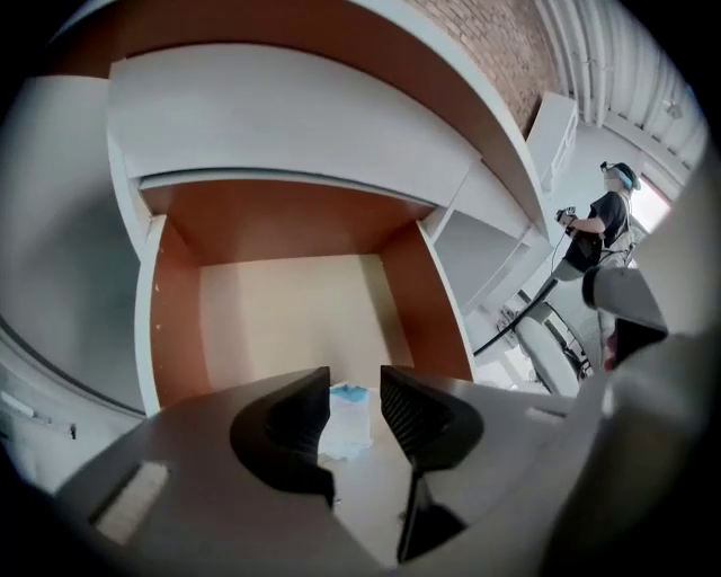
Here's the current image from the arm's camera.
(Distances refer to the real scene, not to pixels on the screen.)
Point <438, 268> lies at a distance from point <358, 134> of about 173 mm.
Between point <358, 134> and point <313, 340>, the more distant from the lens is point <313, 340>.
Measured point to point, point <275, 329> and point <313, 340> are 49 mm apart.
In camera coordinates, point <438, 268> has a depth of 207 mm.
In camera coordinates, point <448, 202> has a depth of 188 mm.
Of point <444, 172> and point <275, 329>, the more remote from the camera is point <275, 329>.
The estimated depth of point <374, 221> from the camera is 206 mm.
